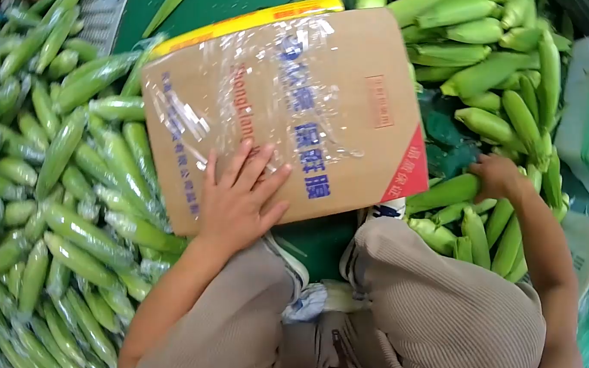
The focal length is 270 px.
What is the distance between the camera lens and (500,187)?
0.42 m

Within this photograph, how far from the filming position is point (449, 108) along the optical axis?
1.789 feet

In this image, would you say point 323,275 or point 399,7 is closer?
point 399,7

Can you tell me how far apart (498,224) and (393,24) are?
53.3cm

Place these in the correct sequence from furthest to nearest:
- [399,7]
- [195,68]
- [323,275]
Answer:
[323,275] → [399,7] → [195,68]

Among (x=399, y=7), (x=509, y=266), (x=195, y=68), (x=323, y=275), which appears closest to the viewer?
(x=195, y=68)

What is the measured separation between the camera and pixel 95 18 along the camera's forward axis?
498 millimetres

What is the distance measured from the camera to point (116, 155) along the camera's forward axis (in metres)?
0.46

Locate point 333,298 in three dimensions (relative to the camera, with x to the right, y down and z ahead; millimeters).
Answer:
(86, 256, 544)

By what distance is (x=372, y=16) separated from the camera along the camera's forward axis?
0.33 meters

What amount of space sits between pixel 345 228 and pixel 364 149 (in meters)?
0.30

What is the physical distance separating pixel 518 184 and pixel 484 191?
0.10 m

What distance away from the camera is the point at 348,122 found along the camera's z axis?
1.205 ft

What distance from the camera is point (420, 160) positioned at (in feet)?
1.23

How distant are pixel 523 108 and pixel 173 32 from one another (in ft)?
2.74

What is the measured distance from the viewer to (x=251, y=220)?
0.37 m

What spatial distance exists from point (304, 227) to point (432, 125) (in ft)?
1.27

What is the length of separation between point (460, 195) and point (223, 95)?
1.841ft

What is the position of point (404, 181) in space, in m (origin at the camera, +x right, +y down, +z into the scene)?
(0.169, -0.001, 0.385)

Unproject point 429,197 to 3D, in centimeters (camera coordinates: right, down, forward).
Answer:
(32.1, 3.8, 57.4)

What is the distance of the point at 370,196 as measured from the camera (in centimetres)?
38.8

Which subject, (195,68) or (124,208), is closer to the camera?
(195,68)
